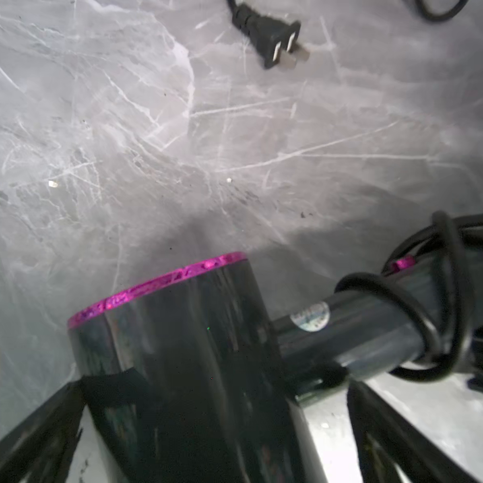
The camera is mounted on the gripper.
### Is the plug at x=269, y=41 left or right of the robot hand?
The plug at x=269, y=41? right.

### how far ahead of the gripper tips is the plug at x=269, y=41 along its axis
Still 14.9 cm.

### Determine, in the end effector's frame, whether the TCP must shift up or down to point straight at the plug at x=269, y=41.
You'd move up.

